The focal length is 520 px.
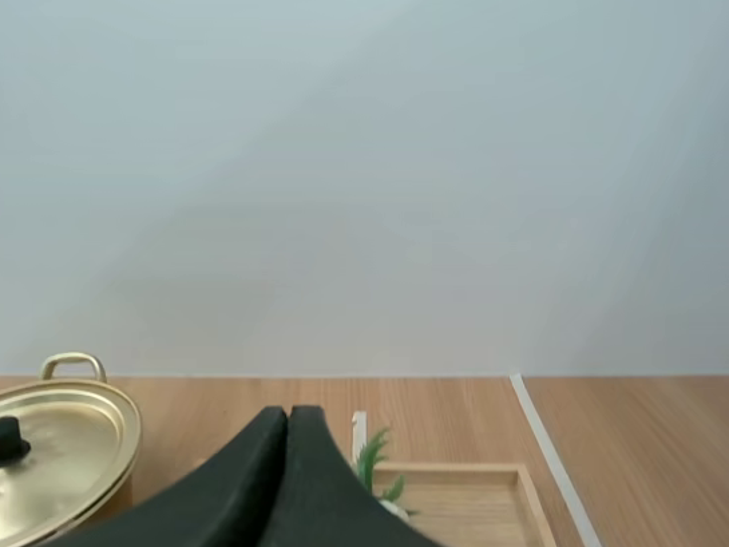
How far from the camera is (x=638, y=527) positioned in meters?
0.38

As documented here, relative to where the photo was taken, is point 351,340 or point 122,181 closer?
point 122,181

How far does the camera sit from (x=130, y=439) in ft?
1.16

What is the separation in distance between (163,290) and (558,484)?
0.40 metres

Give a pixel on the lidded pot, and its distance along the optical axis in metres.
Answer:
(15, 467), 0.324 metres

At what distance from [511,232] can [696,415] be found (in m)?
0.25

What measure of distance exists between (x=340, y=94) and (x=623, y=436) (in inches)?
15.50

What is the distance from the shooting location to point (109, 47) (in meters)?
0.42

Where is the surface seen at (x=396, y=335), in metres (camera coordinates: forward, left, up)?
(0.534, -0.033, -0.064)

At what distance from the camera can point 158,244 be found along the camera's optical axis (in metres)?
0.49

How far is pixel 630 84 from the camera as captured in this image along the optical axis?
43.9 cm

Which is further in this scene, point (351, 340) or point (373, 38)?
point (351, 340)

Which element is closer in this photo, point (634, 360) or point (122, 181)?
point (122, 181)

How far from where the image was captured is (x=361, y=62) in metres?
0.43

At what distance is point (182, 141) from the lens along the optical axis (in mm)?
451

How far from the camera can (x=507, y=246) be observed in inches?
19.54

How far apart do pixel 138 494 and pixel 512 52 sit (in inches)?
18.39

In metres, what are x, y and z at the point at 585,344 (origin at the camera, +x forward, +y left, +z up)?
(0.541, -0.229, -0.074)
